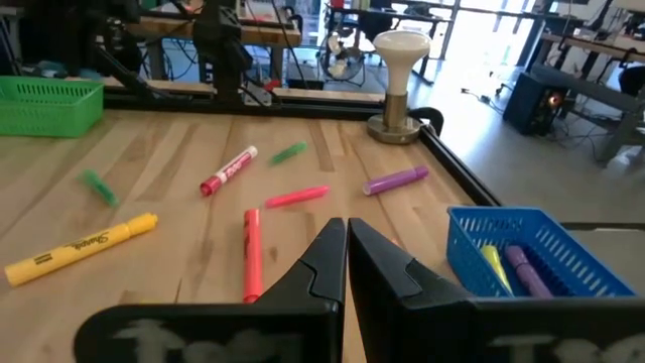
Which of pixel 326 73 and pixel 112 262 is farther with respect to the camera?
pixel 326 73

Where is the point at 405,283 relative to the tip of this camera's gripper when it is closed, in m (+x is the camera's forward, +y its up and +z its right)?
(-0.045, -0.002, 0.006)

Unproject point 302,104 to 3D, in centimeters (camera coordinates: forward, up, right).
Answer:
(68.0, 15.3, -3.7)

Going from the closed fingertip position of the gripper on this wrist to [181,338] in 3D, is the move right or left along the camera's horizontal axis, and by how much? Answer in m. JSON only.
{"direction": "left", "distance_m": 0.025}

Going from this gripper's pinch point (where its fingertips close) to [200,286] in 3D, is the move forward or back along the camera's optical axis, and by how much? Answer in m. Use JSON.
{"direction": "forward", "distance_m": 0.181}

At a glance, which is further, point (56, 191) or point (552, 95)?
point (552, 95)

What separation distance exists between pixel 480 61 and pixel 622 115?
1.929 meters

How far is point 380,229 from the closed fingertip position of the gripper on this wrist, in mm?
284

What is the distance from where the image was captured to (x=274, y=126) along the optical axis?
603 millimetres

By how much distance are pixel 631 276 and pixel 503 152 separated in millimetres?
1266

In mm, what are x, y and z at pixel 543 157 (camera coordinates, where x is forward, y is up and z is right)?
(2594, 165, 1780)

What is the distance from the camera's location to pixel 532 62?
340.2cm

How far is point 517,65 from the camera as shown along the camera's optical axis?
4.007 m

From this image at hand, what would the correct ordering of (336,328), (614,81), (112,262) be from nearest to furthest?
(336,328) → (112,262) → (614,81)

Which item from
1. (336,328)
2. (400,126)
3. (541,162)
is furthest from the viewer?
(541,162)

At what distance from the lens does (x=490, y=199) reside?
431 mm

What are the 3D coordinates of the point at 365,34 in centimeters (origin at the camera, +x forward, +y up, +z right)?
(350.6, 153.9, 47.9)

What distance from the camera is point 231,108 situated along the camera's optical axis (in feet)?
2.050

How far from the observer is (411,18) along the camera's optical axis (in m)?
3.566

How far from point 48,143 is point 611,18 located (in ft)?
12.490

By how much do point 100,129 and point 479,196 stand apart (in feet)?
1.919

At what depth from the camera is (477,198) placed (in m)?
0.448

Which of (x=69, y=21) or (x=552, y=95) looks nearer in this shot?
(x=69, y=21)

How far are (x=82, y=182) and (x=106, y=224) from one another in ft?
0.323

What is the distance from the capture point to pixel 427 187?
475mm

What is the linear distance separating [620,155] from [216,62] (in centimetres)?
352.8

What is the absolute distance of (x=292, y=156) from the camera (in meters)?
0.512
